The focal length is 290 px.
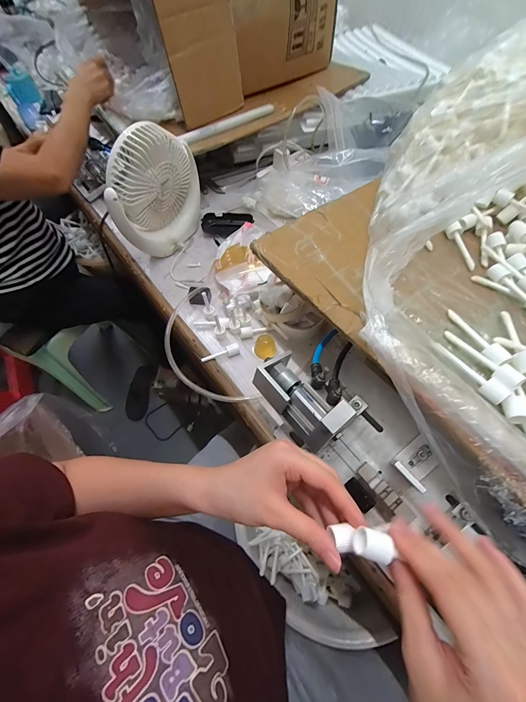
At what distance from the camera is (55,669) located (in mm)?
162

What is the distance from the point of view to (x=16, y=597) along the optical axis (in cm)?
17.0

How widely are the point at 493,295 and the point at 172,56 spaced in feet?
2.263

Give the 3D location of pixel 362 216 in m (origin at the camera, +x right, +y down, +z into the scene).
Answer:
(0.150, -0.203, 0.438)

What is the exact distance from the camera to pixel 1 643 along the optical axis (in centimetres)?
15.5

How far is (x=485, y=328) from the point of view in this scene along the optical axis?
32.9 cm

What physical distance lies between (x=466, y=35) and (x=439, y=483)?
1.161 meters

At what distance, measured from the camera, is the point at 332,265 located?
395mm

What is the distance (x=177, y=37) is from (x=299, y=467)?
0.756 metres

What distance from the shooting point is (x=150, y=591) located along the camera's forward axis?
0.735 ft

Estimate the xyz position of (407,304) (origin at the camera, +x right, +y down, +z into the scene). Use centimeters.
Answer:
(17.5, -5.6, 35.3)

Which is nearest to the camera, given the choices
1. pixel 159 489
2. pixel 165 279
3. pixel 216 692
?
pixel 216 692

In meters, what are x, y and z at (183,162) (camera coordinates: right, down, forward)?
(-0.147, -0.349, 0.540)

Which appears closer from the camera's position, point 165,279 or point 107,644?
point 107,644

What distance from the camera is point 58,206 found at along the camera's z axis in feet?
3.032

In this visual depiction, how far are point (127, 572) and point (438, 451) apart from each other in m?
0.274

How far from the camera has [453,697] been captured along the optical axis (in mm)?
158

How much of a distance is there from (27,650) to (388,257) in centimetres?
42.9

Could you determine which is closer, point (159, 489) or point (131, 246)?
point (159, 489)

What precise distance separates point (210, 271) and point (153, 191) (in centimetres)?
16.5

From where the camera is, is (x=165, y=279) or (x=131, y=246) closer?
(x=165, y=279)

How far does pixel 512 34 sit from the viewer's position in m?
0.377

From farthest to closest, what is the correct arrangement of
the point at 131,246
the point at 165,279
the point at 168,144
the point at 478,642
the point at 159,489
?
1. the point at 131,246
2. the point at 165,279
3. the point at 168,144
4. the point at 159,489
5. the point at 478,642
